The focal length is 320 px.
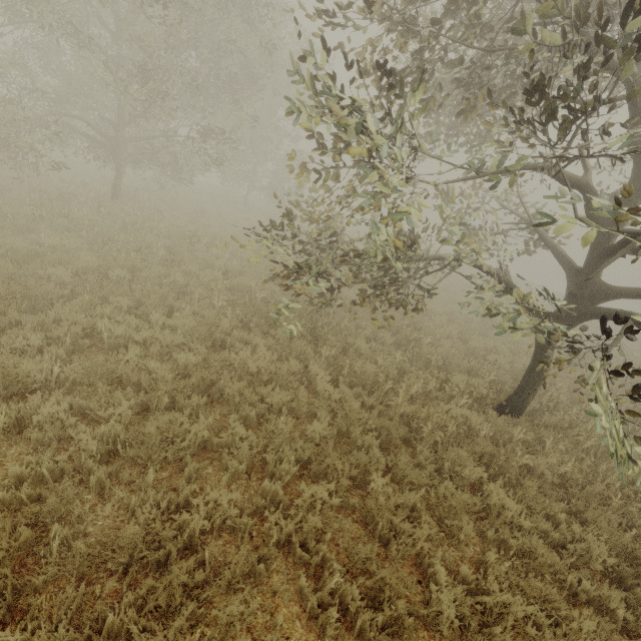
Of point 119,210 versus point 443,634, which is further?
point 119,210

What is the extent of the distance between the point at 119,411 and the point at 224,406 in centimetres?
143

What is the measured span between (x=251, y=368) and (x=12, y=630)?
391cm

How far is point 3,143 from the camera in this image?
10.5m

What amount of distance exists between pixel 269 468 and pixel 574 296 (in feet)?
21.7

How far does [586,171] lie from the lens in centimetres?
523

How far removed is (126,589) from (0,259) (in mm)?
7745

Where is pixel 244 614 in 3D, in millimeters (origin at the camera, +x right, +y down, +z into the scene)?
(-711, 2766, 3016)

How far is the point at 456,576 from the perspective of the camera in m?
4.00

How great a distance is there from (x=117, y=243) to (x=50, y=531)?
8.18 meters

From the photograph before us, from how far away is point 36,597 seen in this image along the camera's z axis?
2.67m

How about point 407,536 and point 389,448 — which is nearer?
point 407,536

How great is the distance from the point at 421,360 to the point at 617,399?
417 centimetres

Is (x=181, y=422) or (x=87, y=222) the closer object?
(x=181, y=422)

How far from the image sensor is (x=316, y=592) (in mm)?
3414

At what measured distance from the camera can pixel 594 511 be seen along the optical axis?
4898mm

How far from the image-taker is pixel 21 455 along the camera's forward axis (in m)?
3.83

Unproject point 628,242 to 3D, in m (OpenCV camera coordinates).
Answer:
(4.61, -1.16, 4.79)

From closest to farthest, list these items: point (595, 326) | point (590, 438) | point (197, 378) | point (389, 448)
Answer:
point (197, 378) → point (389, 448) → point (590, 438) → point (595, 326)

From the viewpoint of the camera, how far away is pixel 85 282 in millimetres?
6793

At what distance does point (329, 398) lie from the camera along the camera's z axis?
6395 mm

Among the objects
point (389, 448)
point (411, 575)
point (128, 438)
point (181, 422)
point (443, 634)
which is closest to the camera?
point (443, 634)

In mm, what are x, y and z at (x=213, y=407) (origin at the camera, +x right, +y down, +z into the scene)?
(-1811, 1471, 5441)
